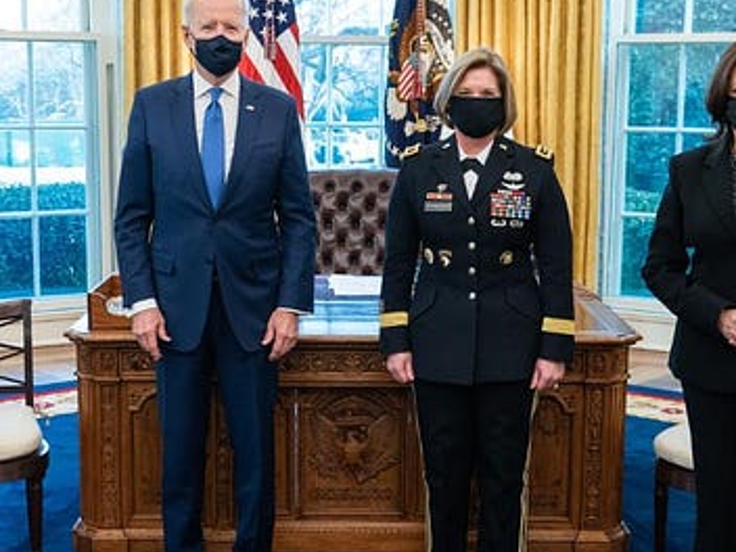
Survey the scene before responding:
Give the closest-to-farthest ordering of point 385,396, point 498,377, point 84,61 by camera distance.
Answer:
1. point 498,377
2. point 385,396
3. point 84,61

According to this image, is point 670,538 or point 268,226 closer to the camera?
point 268,226

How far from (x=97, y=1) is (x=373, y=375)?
389cm

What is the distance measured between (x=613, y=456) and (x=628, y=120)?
3.77 meters

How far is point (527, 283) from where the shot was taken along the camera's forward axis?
3.10 meters

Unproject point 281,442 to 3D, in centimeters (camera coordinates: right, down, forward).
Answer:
(-25, 47, 361)

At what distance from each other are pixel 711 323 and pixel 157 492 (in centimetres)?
169

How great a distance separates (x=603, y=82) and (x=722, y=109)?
171 inches

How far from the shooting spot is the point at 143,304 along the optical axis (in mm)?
3127

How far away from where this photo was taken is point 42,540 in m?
3.81

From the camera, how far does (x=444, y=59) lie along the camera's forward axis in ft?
21.7

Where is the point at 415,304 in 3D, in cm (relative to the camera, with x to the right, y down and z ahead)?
(11, 7, 311)

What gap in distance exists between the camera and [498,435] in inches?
122

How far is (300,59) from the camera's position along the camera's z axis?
668 centimetres

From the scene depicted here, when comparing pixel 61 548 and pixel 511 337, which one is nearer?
pixel 511 337

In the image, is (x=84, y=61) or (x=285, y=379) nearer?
(x=285, y=379)

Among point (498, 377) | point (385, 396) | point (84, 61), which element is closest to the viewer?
point (498, 377)

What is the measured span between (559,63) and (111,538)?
398 centimetres

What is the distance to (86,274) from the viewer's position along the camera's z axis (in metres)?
7.03

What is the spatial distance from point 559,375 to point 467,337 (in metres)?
0.24

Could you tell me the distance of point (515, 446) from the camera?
3.12m

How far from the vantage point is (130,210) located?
10.4ft

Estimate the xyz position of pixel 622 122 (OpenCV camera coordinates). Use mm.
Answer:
(1379, -834, 6994)
